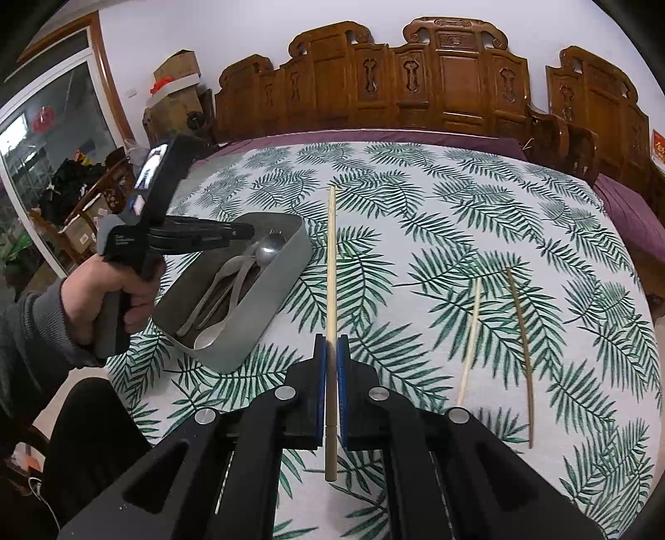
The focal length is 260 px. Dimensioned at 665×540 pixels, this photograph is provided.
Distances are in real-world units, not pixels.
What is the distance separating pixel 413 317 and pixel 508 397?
0.415 feet

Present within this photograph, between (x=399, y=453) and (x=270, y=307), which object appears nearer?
(x=399, y=453)

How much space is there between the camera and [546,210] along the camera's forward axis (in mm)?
323

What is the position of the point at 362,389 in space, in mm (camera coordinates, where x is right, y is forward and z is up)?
(11, 85, -39)

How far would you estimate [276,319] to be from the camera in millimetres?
281

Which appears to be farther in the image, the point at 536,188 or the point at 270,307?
the point at 536,188

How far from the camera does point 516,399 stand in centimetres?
16.3

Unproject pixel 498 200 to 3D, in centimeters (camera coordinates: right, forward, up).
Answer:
(29.3, 36.4, 14.1)

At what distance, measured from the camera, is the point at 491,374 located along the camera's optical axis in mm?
187

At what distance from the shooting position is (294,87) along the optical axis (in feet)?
4.045

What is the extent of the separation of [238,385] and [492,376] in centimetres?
24.3

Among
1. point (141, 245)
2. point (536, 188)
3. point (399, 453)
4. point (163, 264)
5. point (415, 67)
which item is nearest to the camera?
point (399, 453)

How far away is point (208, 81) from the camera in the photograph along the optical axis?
147.1 centimetres

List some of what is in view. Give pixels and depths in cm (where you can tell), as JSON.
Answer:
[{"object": "leaf-print desk", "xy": [457, 232], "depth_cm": 32.3}, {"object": "white wall", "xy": [249, 29]}]

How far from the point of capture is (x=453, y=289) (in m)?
0.261

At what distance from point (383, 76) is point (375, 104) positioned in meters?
0.177

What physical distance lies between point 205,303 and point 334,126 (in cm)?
132.9

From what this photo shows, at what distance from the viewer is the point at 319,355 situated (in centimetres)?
10.4
